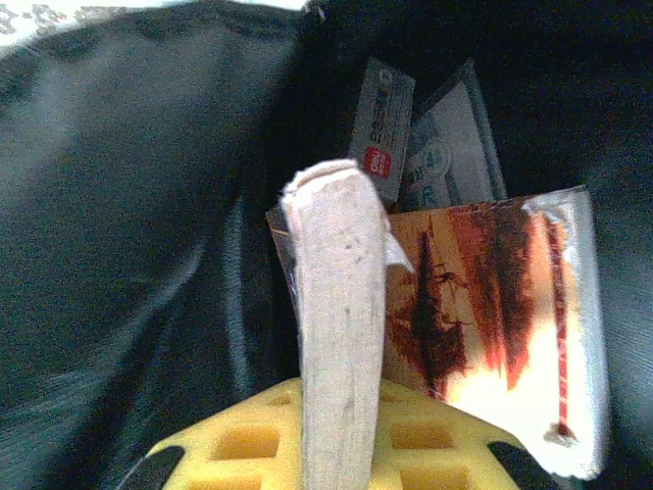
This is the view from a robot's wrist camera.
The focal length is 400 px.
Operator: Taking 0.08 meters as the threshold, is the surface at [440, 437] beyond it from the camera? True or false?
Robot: False.
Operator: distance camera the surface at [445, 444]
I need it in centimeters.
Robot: 6.4
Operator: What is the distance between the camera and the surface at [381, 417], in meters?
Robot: 0.071
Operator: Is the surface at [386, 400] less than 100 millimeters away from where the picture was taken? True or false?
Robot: True.
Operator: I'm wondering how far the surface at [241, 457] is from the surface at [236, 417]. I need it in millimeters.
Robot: 7
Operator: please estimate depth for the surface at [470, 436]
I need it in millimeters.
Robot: 64
